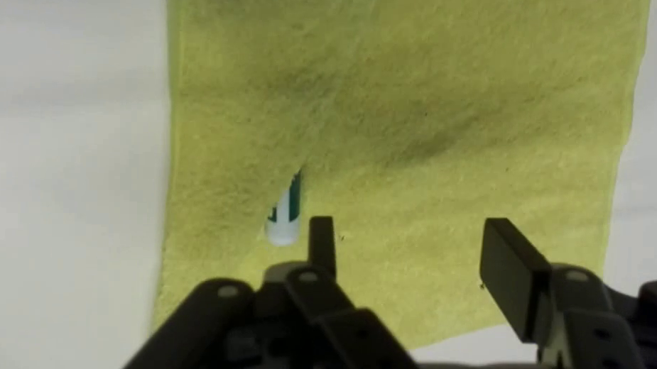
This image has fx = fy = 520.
Is the black marker at (284, 218) less than 40 cm from the camera?
yes
Find the depth of the surface at (548, 281). Round it. Answer in a sentence.
The distance between the camera and the surface at (548, 281) comes out to 13 cm.
Report the depth value at the surface at (591, 178). Round it. Answer in a sentence.
From where the picture was taken, the surface at (591, 178) is about 28 cm away.
How far does the camera sit from the surface at (361, 213)? Round it. Answer in a sentence.
From the viewpoint of this photo, the surface at (361, 213) is 29 cm away.
Straight-line distance, the black marker at (284, 218) to the surface at (548, 281)? Round it. Answer in a sentence.
The straight-line distance between the black marker at (284, 218) and the surface at (548, 281) is 16 cm.
Report the depth value at the surface at (492, 140). Round it. Tell me briefly.
The surface at (492, 140) is at a depth of 26 cm.
